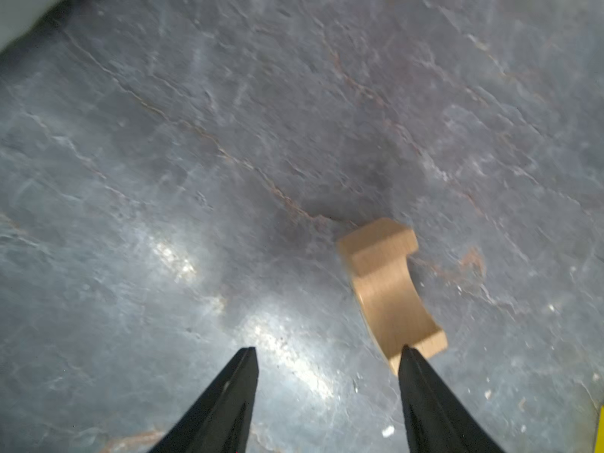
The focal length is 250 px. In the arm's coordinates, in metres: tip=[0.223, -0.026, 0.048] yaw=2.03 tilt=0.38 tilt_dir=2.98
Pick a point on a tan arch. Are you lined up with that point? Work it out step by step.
Tan arch: at (387, 286)
Spot straight below the gripper: (308, 311)
Error right in the image ≈ 0.040 m
Error up in the image ≈ 0.013 m
Image right, in the arm's axes = (cos(yaw), sin(yaw)) = (cos(2.03), sin(2.03)) = (-0.443, 0.896)
Image up, in the arm's axes = (-sin(yaw), cos(yaw)) = (-0.896, -0.443)
Move = error right × image right + error up × image up = 0.040 × (-0.443, 0.896) + 0.013 × (-0.896, -0.443) = (-0.029, 0.030) m
New position = tip + move = (0.223, -0.026) + (-0.029, 0.030) = (0.194, 0.004) m
Length of the move = √((-0.029)² + 0.030²) = 0.042 m
Lined up (within 0.02 m)? 0.042 ≥ 0.02, so no
